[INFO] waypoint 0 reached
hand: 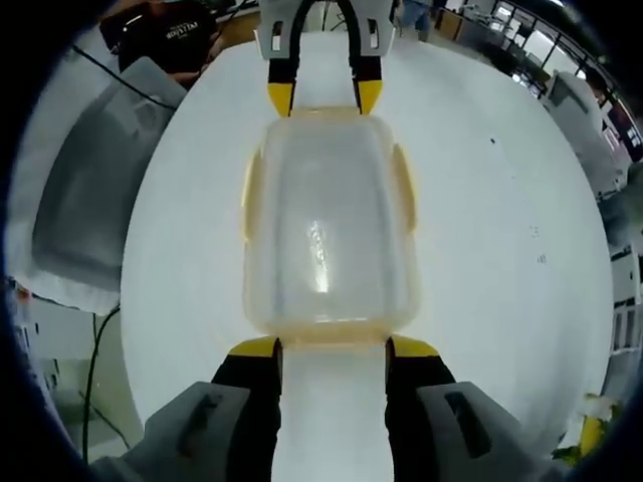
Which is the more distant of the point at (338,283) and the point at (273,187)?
The point at (273,187)
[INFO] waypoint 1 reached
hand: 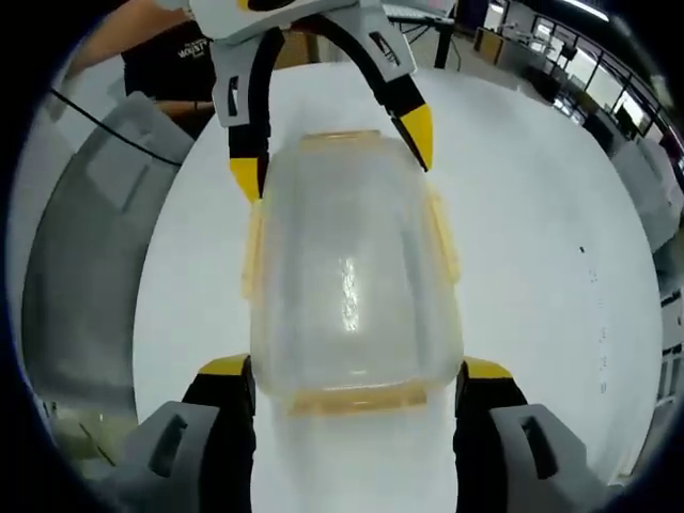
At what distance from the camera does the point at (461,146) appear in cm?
Around 24.8 centimetres
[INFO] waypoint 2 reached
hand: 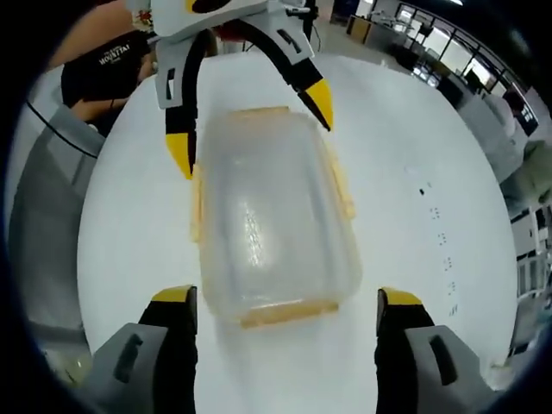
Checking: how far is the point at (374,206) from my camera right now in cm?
Around 21.0 centimetres
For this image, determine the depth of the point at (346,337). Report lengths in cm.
Around 15.2 centimetres
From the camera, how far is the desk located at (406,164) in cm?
Around 24.5 centimetres
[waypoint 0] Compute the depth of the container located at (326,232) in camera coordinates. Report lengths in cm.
Around 19.2 centimetres
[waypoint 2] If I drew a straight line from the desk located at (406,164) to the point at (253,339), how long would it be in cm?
Around 32.5 centimetres
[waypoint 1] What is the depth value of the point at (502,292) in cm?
Around 17.6 centimetres
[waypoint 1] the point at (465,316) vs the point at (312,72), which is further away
The point at (312,72)
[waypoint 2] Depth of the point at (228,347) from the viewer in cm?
Around 14.1 centimetres
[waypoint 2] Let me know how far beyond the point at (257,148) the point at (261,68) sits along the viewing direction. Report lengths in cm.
Around 11.9 centimetres
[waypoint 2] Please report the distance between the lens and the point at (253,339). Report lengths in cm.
Around 14.8 centimetres
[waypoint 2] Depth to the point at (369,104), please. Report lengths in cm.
Around 29.7 centimetres
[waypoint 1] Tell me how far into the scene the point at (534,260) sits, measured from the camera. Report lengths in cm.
Around 18.7 centimetres
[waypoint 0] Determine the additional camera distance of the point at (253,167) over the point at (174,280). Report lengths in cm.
Around 3.9 centimetres
